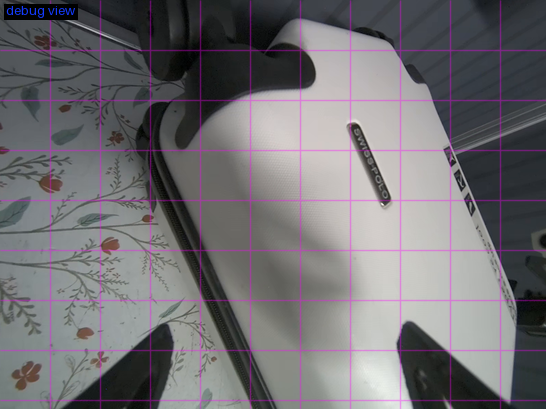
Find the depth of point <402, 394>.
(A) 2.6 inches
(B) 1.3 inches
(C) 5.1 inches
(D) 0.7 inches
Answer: C
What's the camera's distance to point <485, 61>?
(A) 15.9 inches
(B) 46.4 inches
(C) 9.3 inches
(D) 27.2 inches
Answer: A
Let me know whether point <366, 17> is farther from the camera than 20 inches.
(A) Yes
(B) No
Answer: B
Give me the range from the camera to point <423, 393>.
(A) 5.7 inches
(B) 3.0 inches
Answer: B
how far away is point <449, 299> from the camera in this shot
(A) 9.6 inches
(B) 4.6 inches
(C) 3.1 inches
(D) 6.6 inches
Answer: D
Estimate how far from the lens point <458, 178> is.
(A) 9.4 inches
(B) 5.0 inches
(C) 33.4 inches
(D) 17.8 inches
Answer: A
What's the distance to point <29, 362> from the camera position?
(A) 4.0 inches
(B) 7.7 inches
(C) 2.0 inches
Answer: B
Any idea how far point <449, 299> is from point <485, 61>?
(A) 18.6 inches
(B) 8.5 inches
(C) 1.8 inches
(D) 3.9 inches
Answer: A
